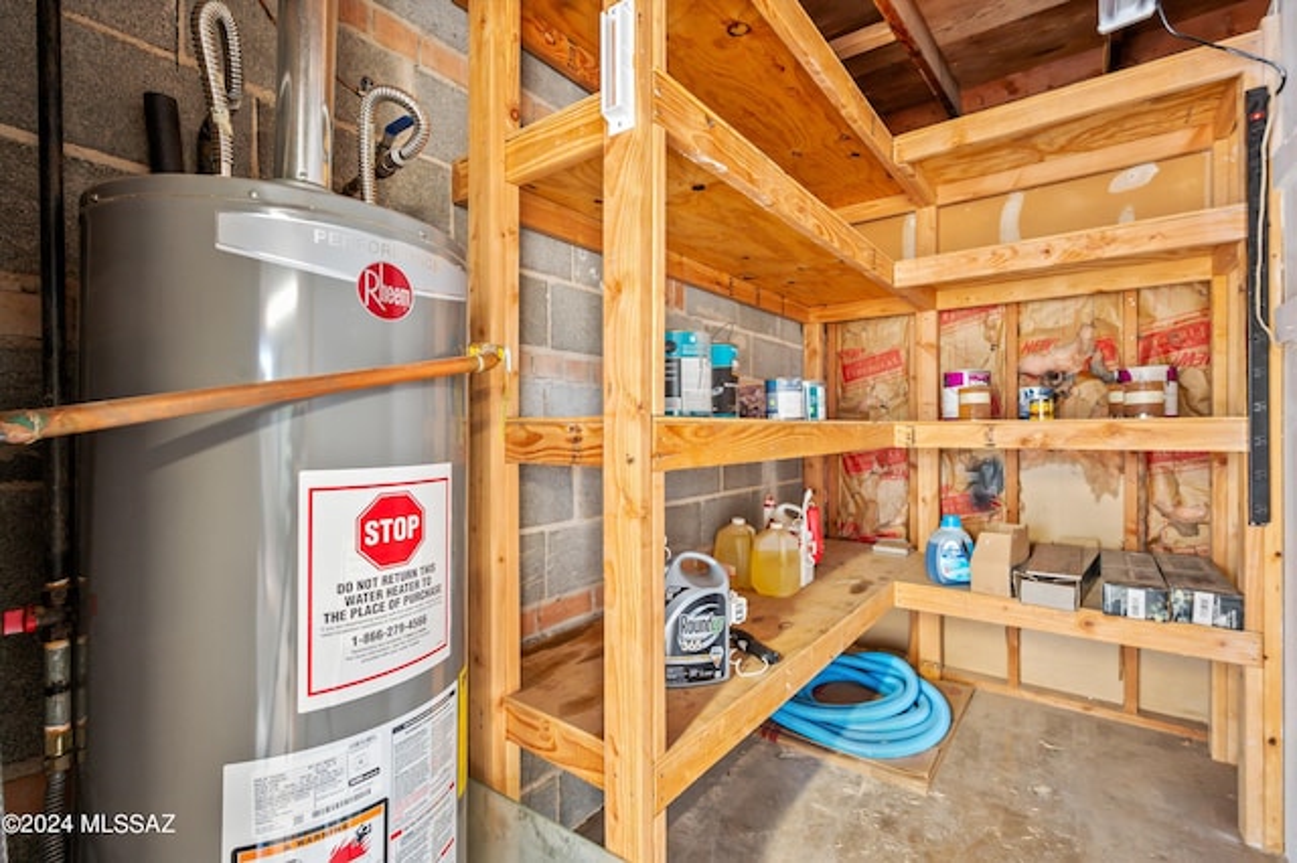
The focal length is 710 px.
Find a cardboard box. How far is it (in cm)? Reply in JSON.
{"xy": [1200, 592], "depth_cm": 212.1}
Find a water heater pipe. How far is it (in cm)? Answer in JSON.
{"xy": [390, 152], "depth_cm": 143.1}
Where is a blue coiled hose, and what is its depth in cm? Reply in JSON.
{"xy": [876, 718], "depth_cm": 239.9}
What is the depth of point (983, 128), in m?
2.432
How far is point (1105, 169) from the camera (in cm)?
262.0
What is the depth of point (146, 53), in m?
1.271
